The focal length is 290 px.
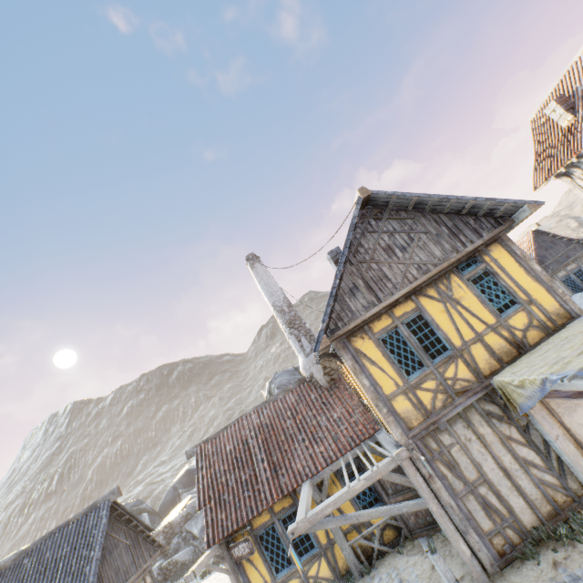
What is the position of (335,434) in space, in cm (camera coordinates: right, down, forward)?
(153, 495, 1012)

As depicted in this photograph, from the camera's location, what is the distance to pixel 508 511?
21.2 ft

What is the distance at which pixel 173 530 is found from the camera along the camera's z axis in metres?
21.1

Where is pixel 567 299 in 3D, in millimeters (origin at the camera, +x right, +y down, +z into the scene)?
(7289, 205, 7711)

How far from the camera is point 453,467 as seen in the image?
269 inches

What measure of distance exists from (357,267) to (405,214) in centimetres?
222

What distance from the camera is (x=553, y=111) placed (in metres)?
11.7

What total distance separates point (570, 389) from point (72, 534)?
52.1ft

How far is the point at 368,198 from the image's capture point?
8305 millimetres

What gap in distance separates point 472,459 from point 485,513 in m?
1.08

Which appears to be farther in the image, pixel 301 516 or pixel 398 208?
pixel 398 208

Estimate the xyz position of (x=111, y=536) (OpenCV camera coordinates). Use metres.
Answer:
(-6.75, 9.21, 10.94)

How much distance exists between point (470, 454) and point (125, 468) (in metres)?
95.9

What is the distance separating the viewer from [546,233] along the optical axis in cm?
1877

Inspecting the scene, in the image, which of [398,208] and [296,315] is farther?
[296,315]

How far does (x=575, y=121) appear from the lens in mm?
11219

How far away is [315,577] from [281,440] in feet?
12.9

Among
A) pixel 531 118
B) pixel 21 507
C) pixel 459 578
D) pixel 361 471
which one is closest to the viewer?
pixel 459 578

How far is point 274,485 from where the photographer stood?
9539mm

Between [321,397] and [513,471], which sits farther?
[321,397]

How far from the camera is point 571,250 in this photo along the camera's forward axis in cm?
1845

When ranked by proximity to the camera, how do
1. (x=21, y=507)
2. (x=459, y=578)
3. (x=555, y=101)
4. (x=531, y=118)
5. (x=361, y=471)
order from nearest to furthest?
(x=459, y=578)
(x=361, y=471)
(x=555, y=101)
(x=531, y=118)
(x=21, y=507)

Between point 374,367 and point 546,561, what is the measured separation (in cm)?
481
